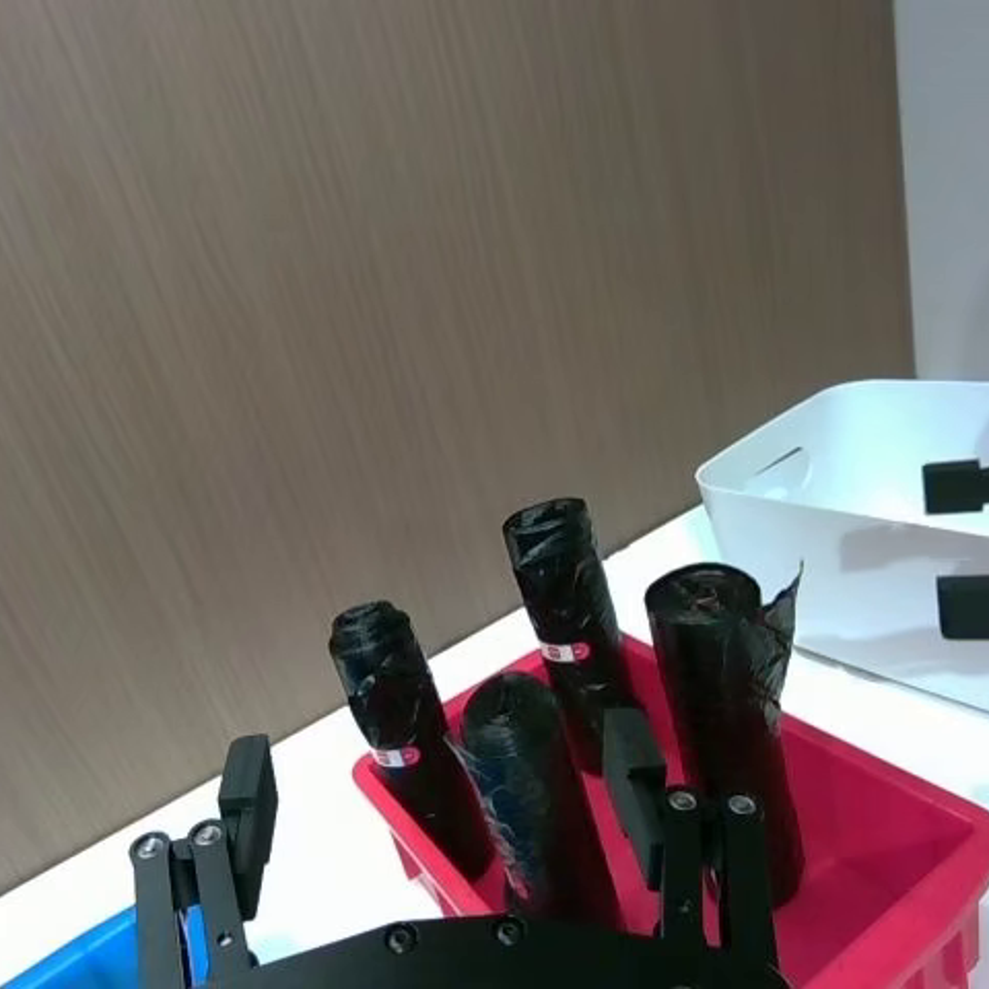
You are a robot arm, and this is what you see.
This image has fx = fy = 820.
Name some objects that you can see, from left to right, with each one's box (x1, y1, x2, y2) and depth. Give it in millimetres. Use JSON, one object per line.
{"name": "black plastic bag roll", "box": [330, 602, 492, 878], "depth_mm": 385}
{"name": "black plastic bag roll", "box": [462, 674, 620, 929], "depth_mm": 280}
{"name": "black plastic bag roll", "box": [503, 499, 633, 773], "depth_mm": 418}
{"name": "black plastic bag roll", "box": [645, 565, 804, 905], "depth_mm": 309}

